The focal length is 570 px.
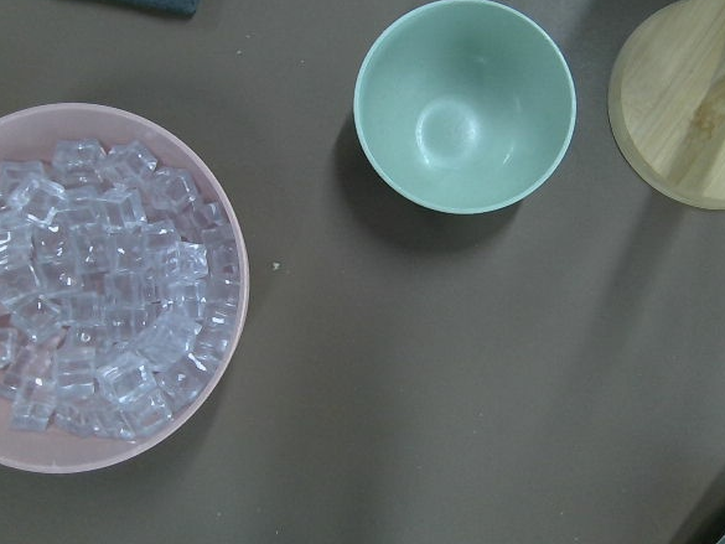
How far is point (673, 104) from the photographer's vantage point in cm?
38.3

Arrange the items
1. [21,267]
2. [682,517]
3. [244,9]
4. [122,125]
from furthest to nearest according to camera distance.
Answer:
[244,9]
[682,517]
[21,267]
[122,125]

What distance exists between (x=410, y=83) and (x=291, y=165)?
99 millimetres

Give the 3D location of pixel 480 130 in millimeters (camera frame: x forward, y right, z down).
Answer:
(388, 80, -97)

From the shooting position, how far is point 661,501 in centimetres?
37.6

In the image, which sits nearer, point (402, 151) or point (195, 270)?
point (195, 270)

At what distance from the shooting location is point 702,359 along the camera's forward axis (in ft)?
1.247

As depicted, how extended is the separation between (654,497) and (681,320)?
11.9 centimetres

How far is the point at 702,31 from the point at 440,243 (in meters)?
0.231

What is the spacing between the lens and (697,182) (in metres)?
0.379

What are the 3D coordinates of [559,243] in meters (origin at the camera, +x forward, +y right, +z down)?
(0.391, 0.135, -0.020)

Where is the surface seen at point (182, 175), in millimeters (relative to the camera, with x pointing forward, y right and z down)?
(342, -107, -57)

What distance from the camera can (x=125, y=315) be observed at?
0.353 metres

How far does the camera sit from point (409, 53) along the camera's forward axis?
36.9cm

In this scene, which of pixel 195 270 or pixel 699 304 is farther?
pixel 699 304

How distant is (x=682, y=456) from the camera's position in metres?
0.377

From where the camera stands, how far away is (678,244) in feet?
1.267

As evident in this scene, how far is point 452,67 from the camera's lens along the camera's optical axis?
0.382 m

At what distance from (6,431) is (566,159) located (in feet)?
1.274

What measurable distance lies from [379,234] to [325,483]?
173 mm

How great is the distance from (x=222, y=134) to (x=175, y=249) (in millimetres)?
107

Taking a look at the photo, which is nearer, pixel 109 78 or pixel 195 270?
pixel 195 270

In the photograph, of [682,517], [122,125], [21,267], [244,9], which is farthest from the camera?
[244,9]
